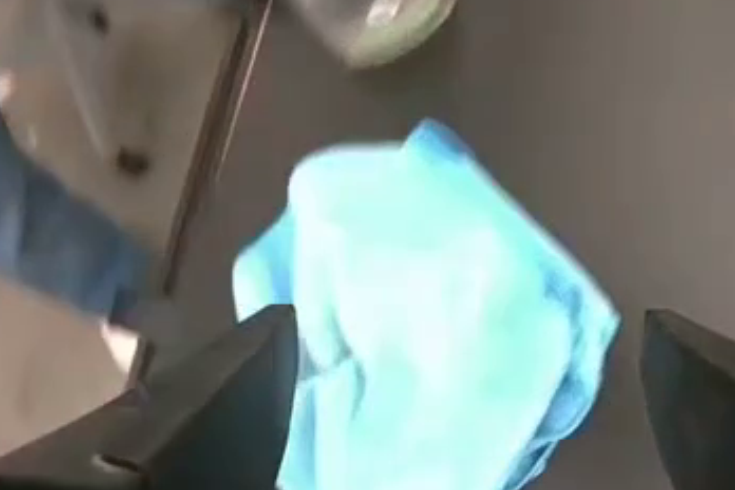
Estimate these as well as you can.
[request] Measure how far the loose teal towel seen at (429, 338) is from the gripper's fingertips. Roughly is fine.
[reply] The gap is 7 inches.
